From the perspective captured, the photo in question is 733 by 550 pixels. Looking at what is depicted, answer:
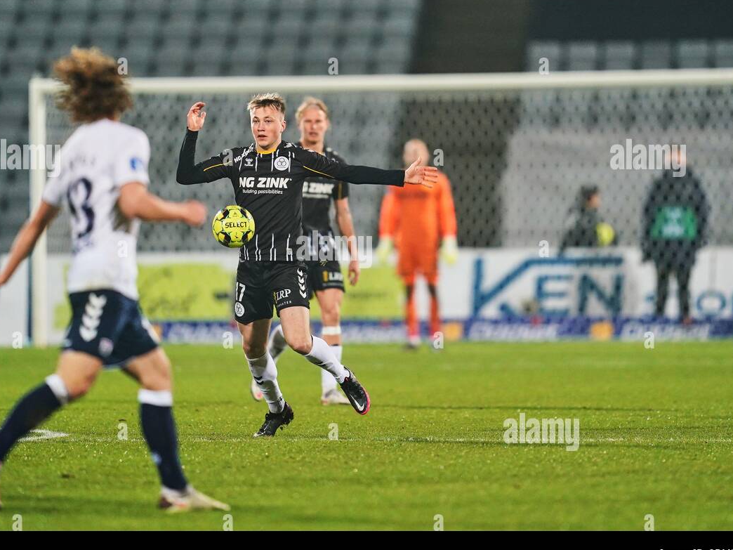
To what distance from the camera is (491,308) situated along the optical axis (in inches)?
658

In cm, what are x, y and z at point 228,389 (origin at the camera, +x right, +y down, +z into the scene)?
(-116, 96, 1067)

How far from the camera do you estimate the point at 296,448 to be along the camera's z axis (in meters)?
6.88

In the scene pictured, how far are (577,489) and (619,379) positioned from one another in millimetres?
5973

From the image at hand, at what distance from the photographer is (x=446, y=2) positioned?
2414 centimetres

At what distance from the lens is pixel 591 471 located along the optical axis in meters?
6.16

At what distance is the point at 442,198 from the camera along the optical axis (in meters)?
15.4

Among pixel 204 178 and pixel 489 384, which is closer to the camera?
pixel 204 178

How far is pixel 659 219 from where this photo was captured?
16874 millimetres

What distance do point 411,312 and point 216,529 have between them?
10.8 meters

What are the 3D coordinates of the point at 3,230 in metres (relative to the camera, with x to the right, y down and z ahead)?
(-5.53, -0.67, 19.24)

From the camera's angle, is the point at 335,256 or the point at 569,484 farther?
the point at 335,256

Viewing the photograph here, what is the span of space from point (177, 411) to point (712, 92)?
465 inches

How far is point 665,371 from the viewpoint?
12.3 metres

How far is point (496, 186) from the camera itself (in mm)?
18248

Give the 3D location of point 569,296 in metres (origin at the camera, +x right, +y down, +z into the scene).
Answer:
(2.62, 0.27, 16.54)

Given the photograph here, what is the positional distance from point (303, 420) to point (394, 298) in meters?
8.29

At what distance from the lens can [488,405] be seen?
30.7 feet

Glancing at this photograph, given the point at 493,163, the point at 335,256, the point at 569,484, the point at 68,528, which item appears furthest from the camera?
the point at 493,163

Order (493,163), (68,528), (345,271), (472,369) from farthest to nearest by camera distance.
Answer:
(493,163) > (345,271) > (472,369) > (68,528)

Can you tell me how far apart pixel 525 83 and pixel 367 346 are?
154 inches

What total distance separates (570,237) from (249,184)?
980 cm
